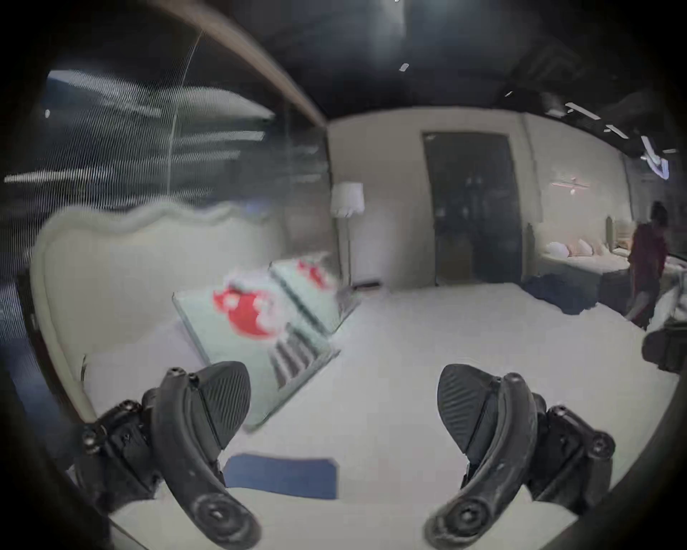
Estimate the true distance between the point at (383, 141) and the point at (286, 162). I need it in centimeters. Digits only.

168

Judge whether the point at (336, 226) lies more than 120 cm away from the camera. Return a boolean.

True

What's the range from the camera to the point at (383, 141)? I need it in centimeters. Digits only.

251

